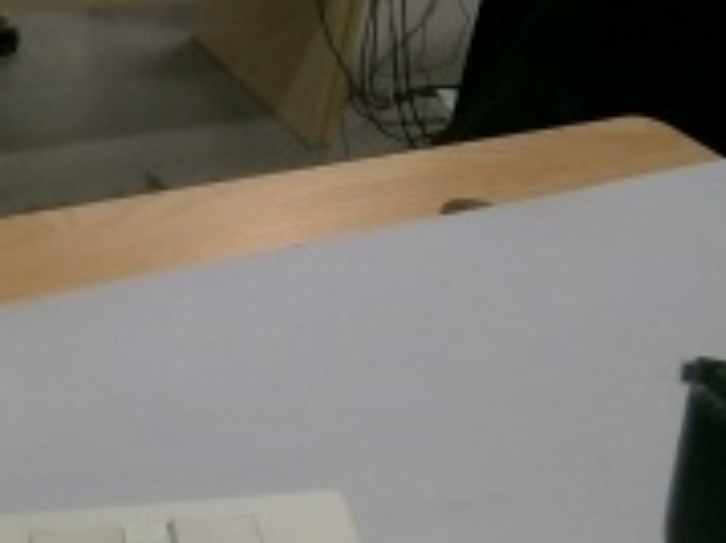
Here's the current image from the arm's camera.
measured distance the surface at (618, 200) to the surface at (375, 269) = 194 mm.
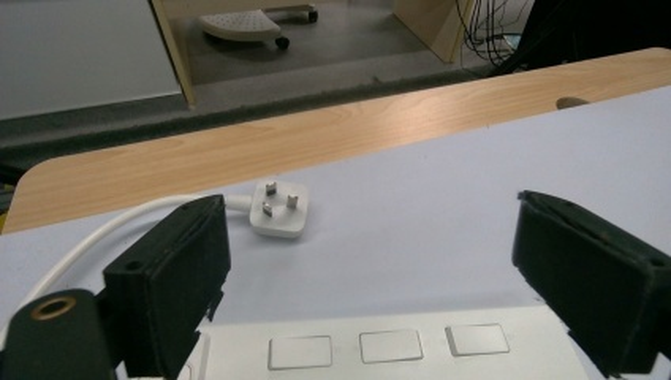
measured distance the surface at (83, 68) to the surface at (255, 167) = 1176 mm.
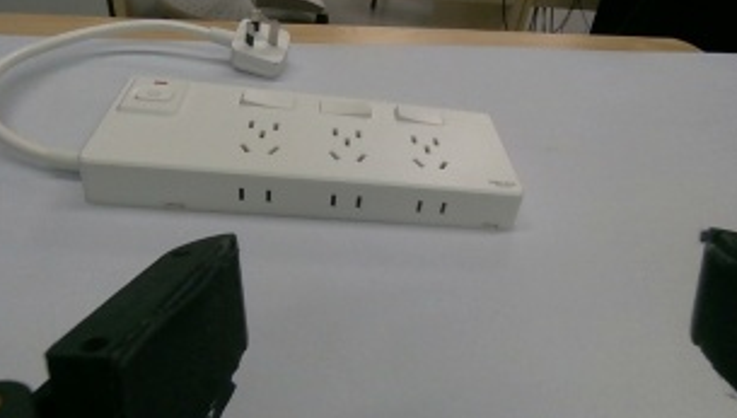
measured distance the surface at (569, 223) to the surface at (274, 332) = 180 mm.
